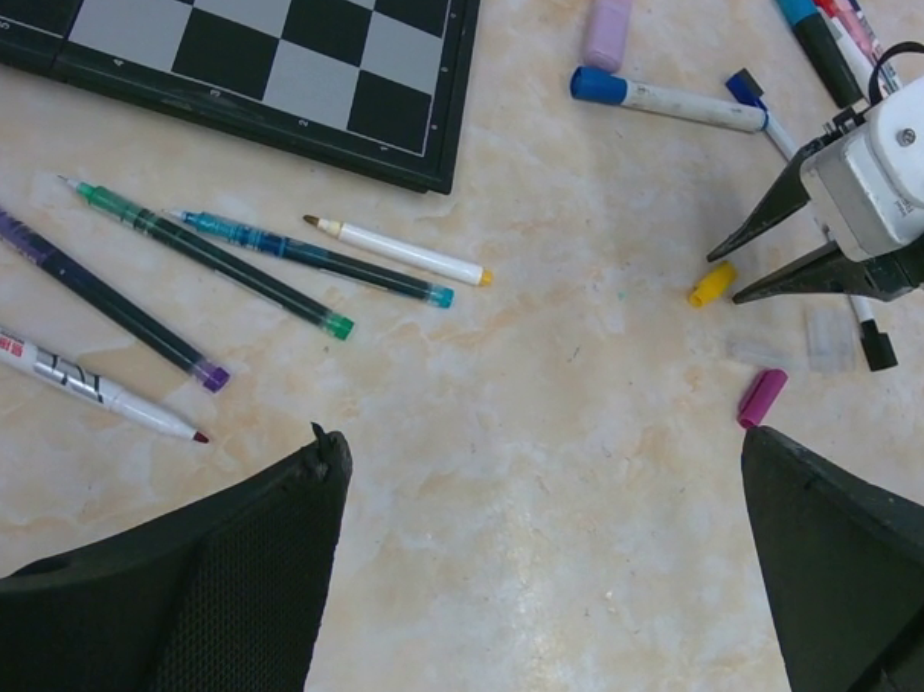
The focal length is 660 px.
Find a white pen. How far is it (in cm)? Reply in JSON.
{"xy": [403, 252], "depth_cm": 30.3}
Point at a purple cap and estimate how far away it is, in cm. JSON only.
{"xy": [766, 387], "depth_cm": 37.2}
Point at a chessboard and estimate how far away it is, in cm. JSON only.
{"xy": [317, 72], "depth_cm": 29.5}
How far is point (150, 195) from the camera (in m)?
0.269
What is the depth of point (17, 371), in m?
0.233
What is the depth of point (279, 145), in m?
0.286
